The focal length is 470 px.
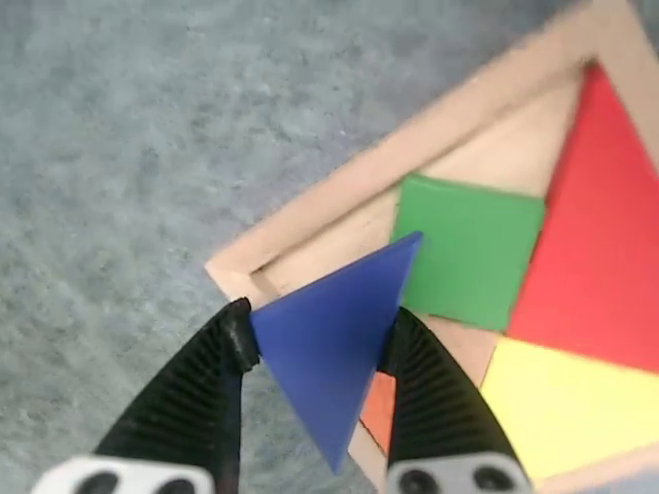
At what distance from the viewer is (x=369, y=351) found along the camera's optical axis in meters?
0.12

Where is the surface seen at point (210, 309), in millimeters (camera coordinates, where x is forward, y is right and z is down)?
(158, -38, 23)

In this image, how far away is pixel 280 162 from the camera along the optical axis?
0.13m

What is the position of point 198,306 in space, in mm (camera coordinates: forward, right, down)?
(158, -42, 22)

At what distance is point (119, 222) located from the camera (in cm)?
14.4

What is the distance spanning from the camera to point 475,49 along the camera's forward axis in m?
0.12

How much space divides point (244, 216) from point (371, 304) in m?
0.05

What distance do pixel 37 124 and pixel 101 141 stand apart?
1.7cm

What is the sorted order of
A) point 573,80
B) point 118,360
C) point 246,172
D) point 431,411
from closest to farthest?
1. point 431,411
2. point 573,80
3. point 246,172
4. point 118,360

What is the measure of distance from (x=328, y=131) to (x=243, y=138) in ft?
0.08

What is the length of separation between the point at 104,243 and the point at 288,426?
0.316ft

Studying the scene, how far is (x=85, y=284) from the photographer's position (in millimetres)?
155

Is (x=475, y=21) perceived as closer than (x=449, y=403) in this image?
No

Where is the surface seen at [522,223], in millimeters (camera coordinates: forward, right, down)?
(127, 54, -5)

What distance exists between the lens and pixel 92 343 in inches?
6.55

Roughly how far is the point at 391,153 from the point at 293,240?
39 mm

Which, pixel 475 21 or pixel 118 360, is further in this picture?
pixel 118 360

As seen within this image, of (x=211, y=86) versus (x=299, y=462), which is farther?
(x=299, y=462)

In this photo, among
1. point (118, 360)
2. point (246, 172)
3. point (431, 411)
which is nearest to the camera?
point (431, 411)

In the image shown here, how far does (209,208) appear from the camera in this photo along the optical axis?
0.14 m

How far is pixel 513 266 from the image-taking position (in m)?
0.13

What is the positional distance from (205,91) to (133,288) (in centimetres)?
7.1

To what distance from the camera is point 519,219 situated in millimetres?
127
